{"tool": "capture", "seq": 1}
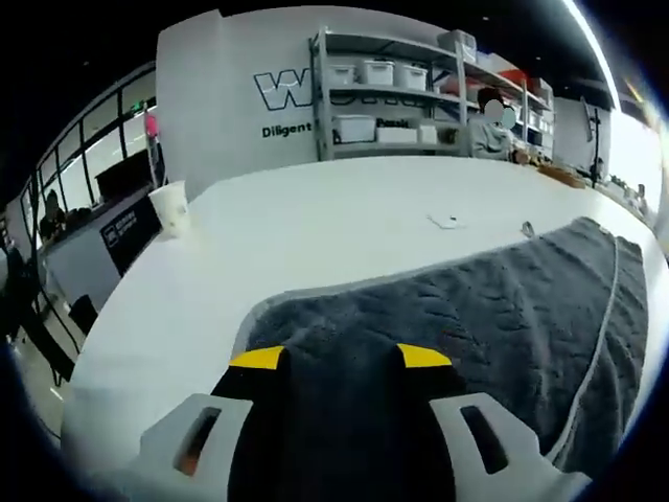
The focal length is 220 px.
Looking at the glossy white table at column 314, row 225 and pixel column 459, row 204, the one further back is pixel column 459, row 204.
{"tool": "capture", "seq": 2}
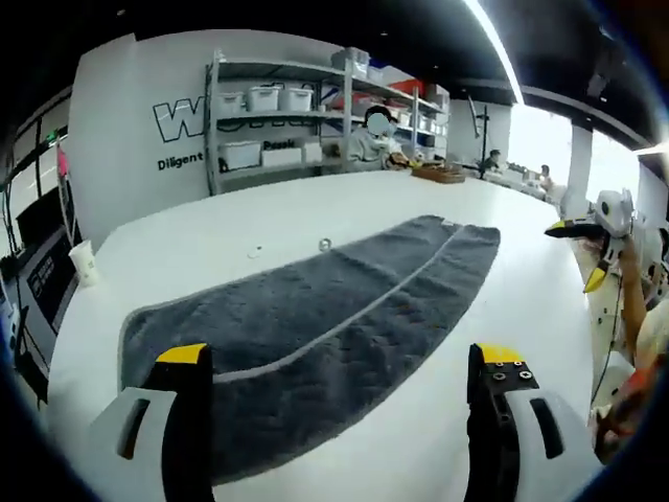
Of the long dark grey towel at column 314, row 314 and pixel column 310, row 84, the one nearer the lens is the long dark grey towel at column 314, row 314.
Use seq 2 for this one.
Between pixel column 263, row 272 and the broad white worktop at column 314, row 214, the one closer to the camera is pixel column 263, row 272.
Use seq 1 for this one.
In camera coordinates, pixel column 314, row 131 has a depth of 214.0 cm.
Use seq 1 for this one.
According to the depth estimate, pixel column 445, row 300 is 14.3 cm from the camera.
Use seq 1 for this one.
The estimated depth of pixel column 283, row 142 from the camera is 212.4 cm.
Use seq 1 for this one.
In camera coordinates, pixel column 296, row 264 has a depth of 21.1 cm.
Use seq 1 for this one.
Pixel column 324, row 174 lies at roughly 56.3 cm from the camera.
